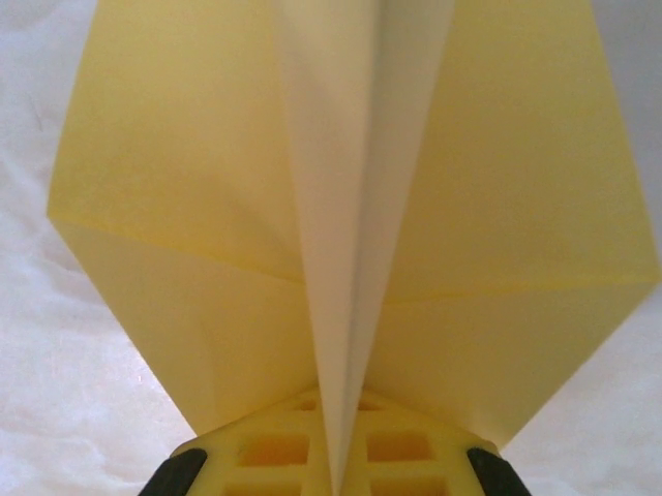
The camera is 79 millimetres above the table.
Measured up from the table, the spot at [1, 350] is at 0 millimetres.
